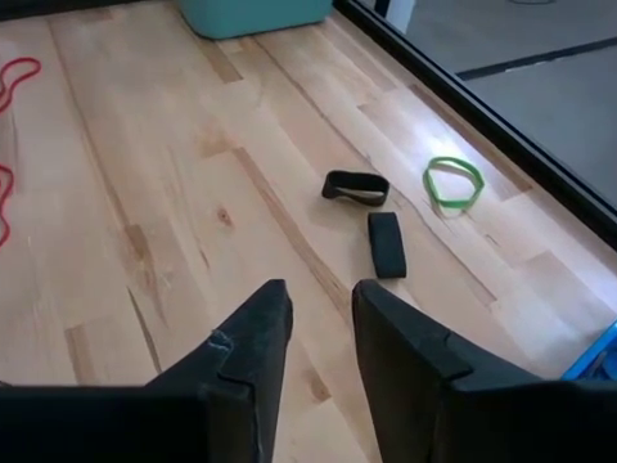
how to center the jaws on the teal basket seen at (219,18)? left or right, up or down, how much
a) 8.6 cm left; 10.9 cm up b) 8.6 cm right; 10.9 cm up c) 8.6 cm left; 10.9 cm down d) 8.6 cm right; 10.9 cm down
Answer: a
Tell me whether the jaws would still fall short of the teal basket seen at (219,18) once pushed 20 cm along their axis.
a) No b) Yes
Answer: b
